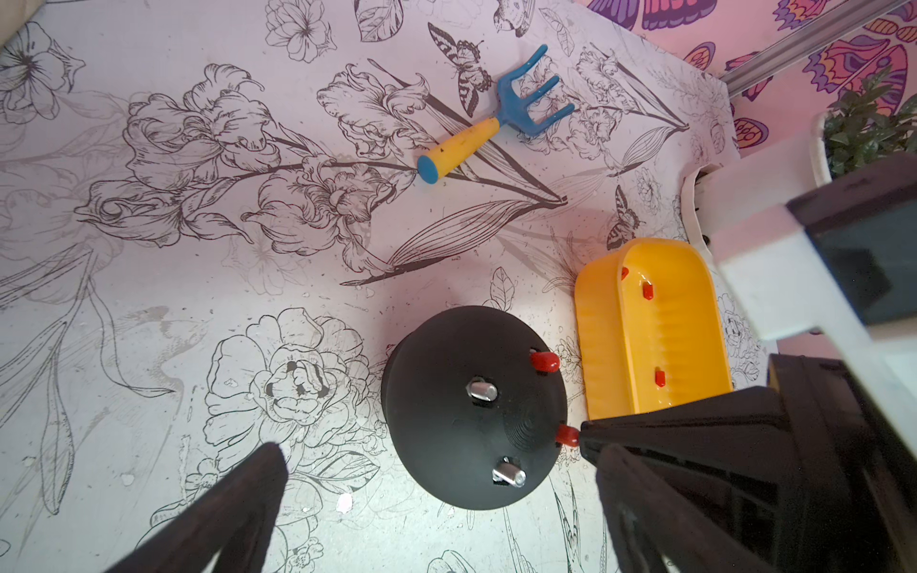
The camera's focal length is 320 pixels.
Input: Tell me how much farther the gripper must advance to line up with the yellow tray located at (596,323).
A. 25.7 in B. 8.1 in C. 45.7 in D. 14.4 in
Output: B
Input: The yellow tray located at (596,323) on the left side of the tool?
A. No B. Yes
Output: A
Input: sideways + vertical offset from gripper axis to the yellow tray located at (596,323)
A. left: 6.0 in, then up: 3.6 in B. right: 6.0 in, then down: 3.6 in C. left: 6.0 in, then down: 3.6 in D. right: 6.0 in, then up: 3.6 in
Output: B
